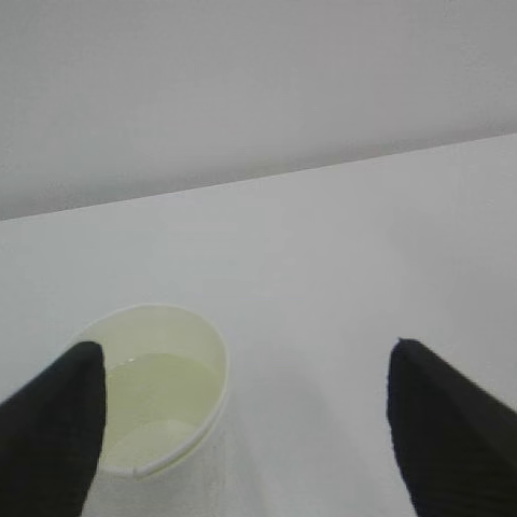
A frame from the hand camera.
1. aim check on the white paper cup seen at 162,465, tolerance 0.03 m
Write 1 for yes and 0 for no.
0
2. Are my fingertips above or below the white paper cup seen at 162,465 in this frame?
In the frame, the fingertips are above the white paper cup seen at 162,465.
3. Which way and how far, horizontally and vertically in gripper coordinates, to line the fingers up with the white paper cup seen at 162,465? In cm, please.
The gripper should go 2.4 cm left and 4.0 cm down.
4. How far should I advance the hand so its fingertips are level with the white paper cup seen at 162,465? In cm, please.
2.1 cm along the approach axis.
